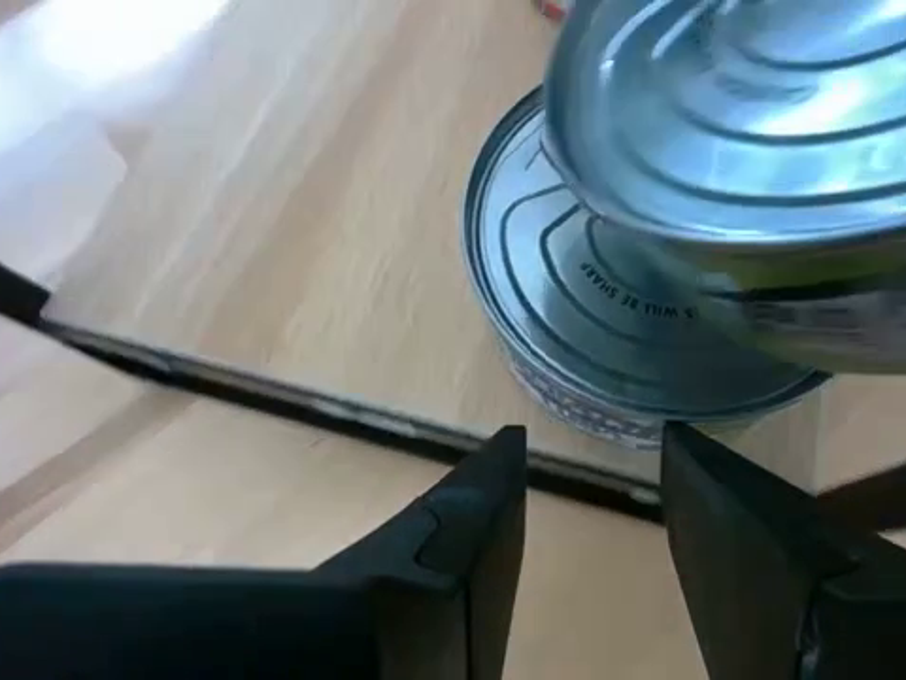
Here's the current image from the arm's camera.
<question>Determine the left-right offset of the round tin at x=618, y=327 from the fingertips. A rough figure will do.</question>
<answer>Right by 10 mm</answer>
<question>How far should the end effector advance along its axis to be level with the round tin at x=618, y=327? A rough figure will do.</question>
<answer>22 mm</answer>
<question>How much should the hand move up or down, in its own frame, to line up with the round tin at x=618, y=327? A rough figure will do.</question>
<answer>Up by 16 mm</answer>
